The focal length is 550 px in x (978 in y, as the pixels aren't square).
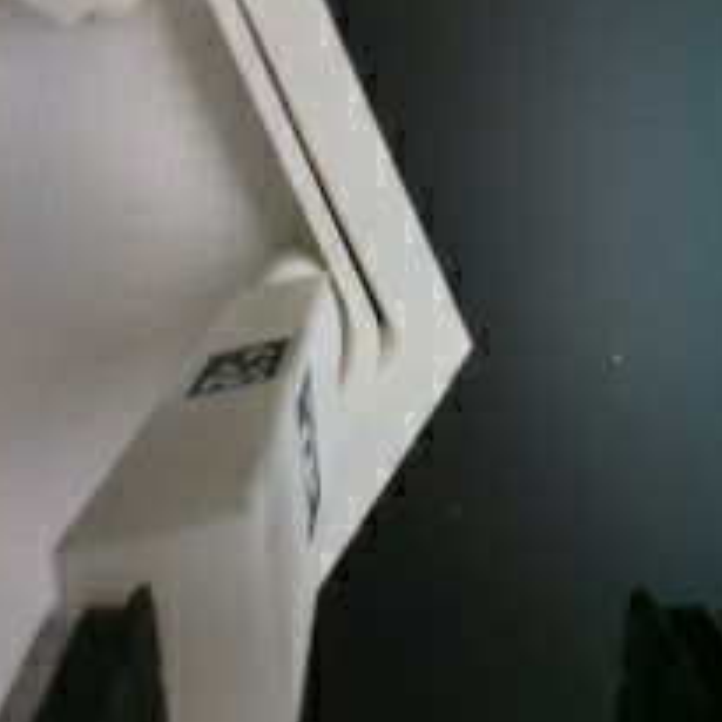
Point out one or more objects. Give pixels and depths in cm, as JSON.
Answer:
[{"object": "panel", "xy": [132, 209], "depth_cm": 20.7}, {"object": "leg", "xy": [237, 491], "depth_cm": 8.4}]

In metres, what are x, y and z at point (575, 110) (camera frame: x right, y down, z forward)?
(0.091, -0.060, 0.237)

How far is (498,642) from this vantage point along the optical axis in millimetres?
260

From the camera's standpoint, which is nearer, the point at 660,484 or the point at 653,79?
the point at 653,79

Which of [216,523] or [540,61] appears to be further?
[540,61]

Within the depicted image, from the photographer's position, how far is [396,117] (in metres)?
0.225

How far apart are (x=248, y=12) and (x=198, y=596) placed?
0.132m

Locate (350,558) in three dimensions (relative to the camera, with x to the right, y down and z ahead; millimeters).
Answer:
(-5, 48, 242)

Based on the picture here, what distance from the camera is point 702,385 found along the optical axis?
0.264 m

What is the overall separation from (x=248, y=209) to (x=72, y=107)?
65 mm

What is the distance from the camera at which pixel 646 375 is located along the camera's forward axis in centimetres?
25.8

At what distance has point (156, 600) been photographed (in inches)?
3.03

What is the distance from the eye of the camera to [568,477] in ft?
0.843

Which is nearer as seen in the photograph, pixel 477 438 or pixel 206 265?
pixel 206 265

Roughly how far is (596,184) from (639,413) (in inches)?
2.54

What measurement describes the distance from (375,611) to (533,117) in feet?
0.451

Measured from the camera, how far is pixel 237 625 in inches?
3.27

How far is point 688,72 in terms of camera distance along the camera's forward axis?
244mm
